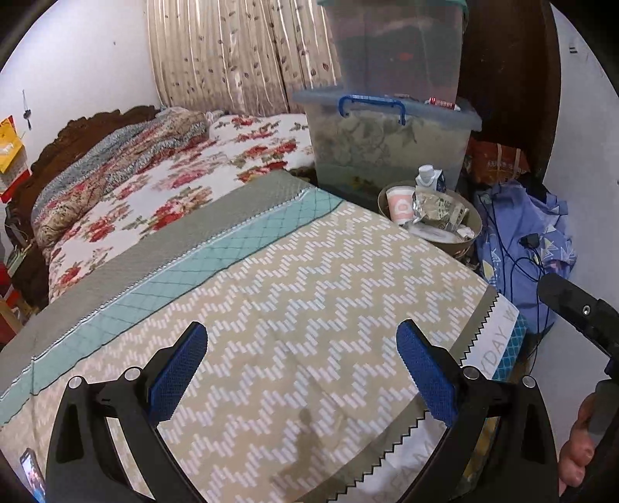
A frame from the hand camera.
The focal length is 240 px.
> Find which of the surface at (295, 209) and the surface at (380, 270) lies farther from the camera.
The surface at (295, 209) is farther.
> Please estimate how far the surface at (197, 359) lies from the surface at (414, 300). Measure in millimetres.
Around 237 millimetres, point to point.
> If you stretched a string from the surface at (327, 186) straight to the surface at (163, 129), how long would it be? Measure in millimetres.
Around 1326 millimetres, point to point.
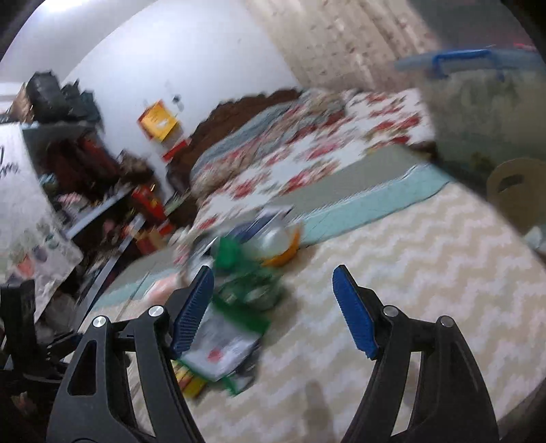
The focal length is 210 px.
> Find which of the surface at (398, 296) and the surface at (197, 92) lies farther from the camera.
The surface at (197, 92) is farther.
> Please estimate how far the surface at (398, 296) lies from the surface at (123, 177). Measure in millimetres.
Around 2321 millimetres, point to point.
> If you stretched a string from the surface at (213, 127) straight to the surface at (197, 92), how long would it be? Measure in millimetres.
Around 486 millimetres, point to point.
